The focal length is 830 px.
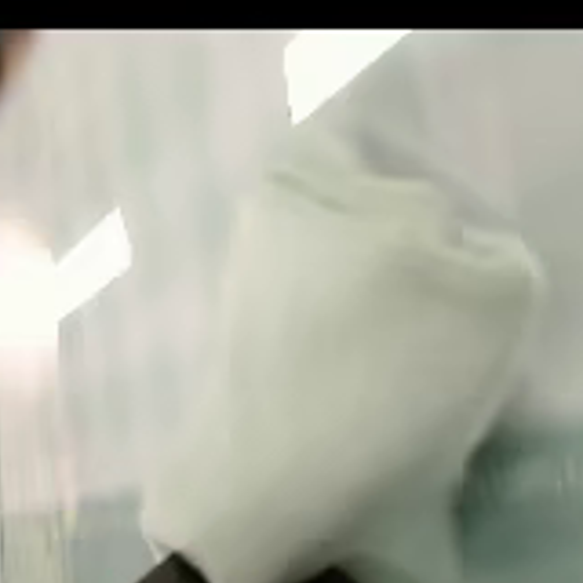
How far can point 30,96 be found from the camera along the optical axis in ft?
2.294

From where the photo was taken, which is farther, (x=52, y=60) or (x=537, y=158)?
(x=52, y=60)

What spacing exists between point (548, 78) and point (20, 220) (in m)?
0.540

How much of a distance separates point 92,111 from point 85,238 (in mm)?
88

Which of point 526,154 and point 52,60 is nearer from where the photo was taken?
point 526,154

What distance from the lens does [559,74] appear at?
27.8 centimetres

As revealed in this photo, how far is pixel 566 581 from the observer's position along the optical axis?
26.9cm

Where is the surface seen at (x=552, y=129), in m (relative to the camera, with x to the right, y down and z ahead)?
(0.082, -0.050, 0.278)

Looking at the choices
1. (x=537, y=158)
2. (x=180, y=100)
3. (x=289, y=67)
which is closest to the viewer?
(x=537, y=158)

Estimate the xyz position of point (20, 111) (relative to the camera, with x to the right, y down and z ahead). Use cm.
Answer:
(-23.3, -15.4, 72.3)

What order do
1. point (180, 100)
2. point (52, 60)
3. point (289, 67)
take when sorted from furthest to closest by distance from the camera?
point (52, 60)
point (180, 100)
point (289, 67)

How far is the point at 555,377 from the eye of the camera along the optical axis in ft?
0.895

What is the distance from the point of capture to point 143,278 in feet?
1.693

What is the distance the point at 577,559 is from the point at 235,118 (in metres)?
0.270

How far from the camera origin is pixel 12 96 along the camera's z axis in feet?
2.421

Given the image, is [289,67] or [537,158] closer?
[537,158]

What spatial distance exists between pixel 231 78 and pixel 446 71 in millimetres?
155

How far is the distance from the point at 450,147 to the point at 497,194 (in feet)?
0.093

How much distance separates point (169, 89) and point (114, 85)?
3.18 inches

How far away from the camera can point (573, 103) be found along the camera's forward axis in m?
0.273

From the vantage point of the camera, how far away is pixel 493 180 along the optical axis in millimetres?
293

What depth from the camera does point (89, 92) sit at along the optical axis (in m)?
0.599

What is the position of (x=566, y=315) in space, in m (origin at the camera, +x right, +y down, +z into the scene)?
(0.086, 0.008, 0.269)
